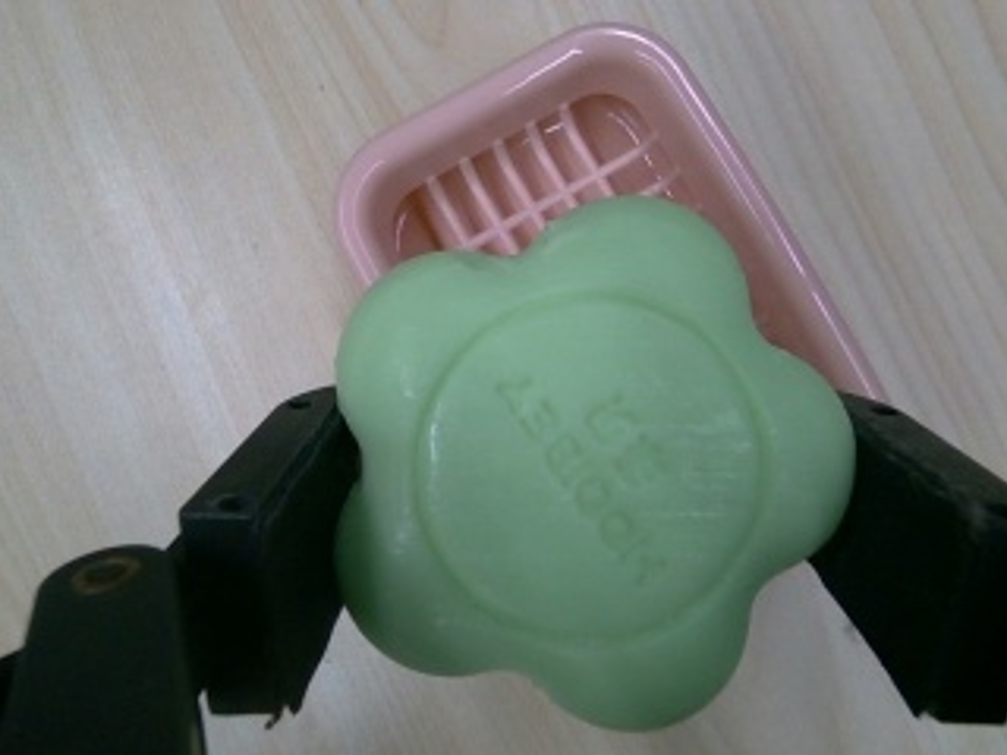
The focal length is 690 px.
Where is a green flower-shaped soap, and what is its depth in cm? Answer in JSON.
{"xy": [608, 448], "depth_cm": 7.2}
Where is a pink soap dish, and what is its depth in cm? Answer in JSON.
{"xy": [590, 124], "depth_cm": 15.3}
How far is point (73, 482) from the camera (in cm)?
17.4
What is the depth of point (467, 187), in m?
0.157
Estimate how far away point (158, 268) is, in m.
0.177
